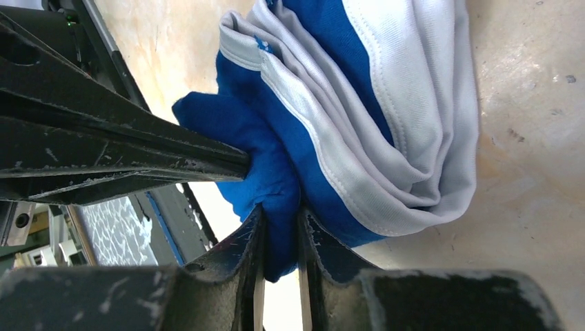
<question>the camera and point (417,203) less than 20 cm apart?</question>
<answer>yes</answer>
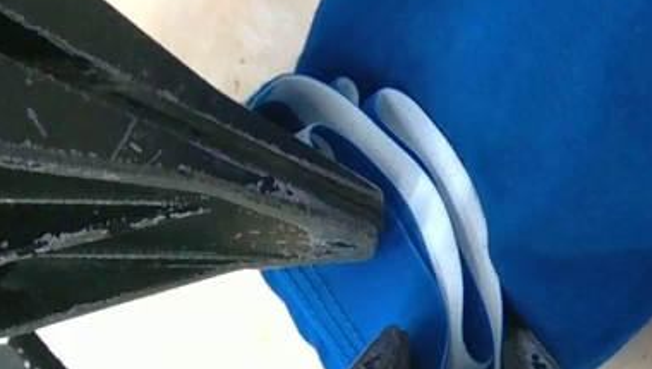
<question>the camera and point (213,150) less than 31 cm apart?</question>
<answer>yes</answer>
